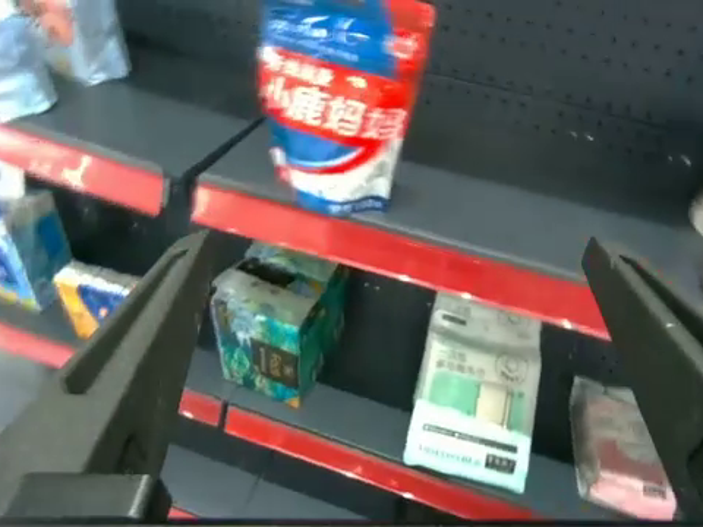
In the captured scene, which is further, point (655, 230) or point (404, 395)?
point (404, 395)

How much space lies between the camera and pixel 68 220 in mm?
853

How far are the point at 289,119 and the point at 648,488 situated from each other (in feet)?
2.19

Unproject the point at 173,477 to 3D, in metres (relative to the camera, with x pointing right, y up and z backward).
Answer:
(-0.344, -0.417, -0.942)

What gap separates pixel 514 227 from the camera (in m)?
0.46

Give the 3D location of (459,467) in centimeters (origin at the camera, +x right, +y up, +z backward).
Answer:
(14.7, -27.7, -64.3)

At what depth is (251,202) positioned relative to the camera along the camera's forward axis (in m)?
0.46

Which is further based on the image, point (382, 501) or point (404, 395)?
point (382, 501)

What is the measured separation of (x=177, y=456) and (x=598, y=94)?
37.93 inches

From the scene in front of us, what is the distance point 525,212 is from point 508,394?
1.010 ft

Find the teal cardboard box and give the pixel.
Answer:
(273, 330)

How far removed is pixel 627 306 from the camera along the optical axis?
0.11 m

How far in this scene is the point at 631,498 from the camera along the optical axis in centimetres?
63.4

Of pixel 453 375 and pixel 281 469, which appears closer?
pixel 453 375

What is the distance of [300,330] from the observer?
0.61 meters

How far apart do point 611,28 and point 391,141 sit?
0.36 meters

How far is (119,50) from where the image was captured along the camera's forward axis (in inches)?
23.99

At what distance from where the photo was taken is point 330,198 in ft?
1.44
